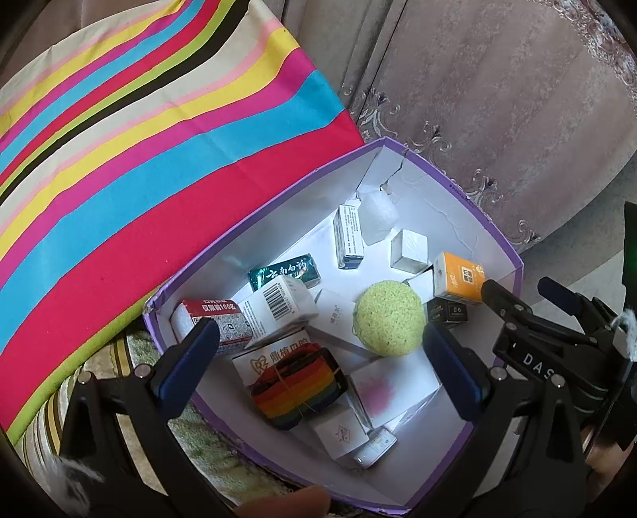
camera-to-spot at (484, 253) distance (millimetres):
266
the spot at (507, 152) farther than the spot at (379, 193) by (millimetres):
291
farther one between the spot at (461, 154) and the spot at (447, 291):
spot at (461, 154)
